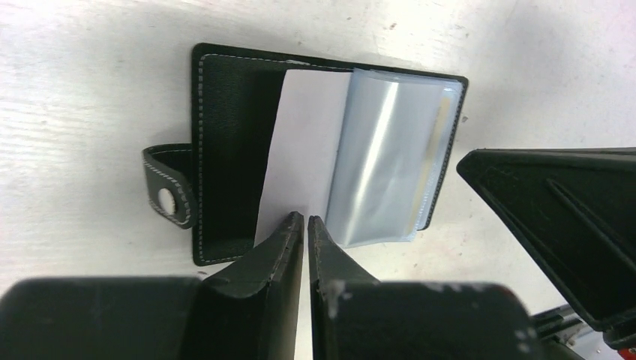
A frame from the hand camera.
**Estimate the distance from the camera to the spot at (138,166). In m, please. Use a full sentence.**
The picture puts the spot at (138,166) at a depth of 0.137 meters.

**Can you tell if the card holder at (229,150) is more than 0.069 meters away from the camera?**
Yep

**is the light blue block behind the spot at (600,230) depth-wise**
I can't spot any light blue block.

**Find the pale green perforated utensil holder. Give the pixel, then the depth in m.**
No pale green perforated utensil holder in view, so I can't say.

